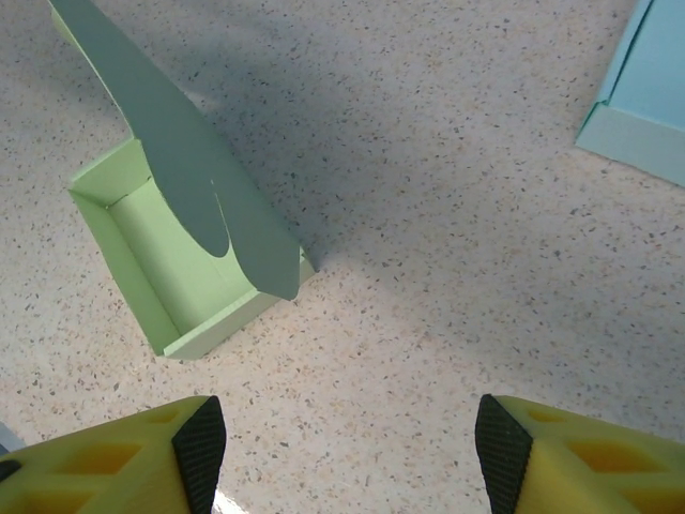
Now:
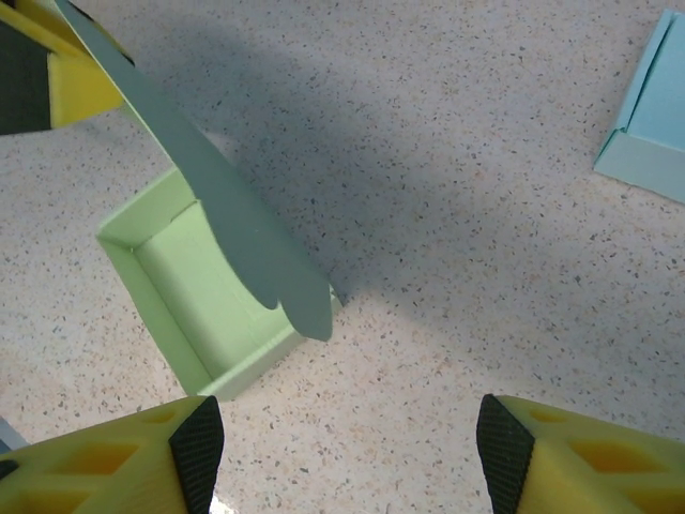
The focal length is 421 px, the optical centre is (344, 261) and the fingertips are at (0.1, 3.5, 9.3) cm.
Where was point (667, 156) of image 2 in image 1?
[647, 130]
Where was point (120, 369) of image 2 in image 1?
[96, 347]
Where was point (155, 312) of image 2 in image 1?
[131, 276]
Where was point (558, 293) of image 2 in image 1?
[537, 268]
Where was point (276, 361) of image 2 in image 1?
[256, 336]
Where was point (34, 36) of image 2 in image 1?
out of view
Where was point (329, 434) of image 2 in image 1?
[309, 408]
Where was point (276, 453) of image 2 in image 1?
[256, 428]
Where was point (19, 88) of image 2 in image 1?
out of view
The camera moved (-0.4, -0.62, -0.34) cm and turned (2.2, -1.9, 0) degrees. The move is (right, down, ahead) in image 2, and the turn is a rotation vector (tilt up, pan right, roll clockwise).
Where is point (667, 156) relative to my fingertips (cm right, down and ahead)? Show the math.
Match in image 1: (647, 130)
Lens distortion: small, but the point shifts too little to triangulate reliably
Depth by eye ≈ 24.7 cm
Right of the camera ≈ 19.3 cm
Down from the camera ≈ -6.2 cm
From the fingertips = (right, down, depth) - fingertips = (19.3, -6.2, 24.7) - (0.1, 3.5, 9.3) = (19.2, -9.7, 15.4) cm
If I closed now, would that point be between the fingertips? no
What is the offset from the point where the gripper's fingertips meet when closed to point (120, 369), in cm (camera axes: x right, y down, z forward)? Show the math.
Match in image 1: (96, 347)
Lens distortion: small
Without the rotation = (96, 347) rotated by (-2.2, 1.9, 0) degrees = (112, 362)
Disparity in x = 112 - 120 = -8 px, too small to triangulate
Depth by eye ≈ 30.0 cm
Right of the camera ≈ -16.1 cm
Down from the camera ≈ 7.8 cm
From the fingertips = (right, down, depth) - fingertips = (-16.1, 7.8, 30.0) - (0.1, 3.5, 9.3) = (-16.2, 4.3, 20.7) cm
If I closed now, would that point be between the fingertips? no
